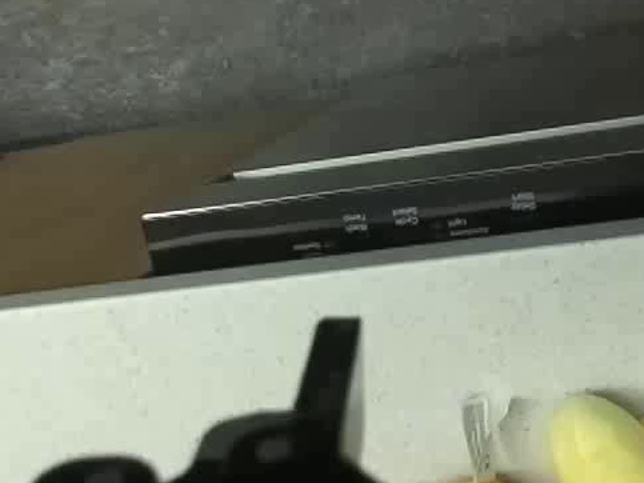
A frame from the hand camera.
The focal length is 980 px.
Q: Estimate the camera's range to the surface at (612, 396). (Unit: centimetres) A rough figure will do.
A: 49 centimetres.
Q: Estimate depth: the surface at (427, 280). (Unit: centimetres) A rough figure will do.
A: 49 centimetres.
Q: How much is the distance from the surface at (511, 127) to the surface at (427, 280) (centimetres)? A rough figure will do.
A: 17 centimetres.
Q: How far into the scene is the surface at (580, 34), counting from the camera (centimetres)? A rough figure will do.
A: 125 centimetres.
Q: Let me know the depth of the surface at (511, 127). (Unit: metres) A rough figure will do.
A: 0.62 metres.
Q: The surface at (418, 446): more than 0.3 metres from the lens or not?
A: Yes.
